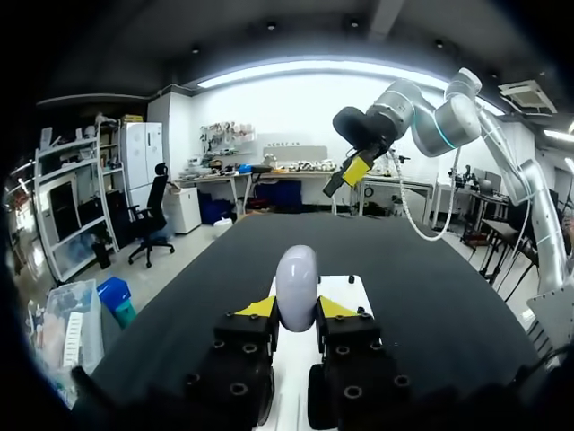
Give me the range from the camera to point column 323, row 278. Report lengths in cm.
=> 32.9 centimeters
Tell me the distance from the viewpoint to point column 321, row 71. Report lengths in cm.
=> 241.5 centimeters
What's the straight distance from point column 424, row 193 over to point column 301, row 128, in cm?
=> 211.6 centimeters
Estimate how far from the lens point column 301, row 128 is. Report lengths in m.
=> 2.816 meters
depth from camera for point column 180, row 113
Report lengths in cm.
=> 263.3 centimeters
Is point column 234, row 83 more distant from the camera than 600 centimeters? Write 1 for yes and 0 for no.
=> 0
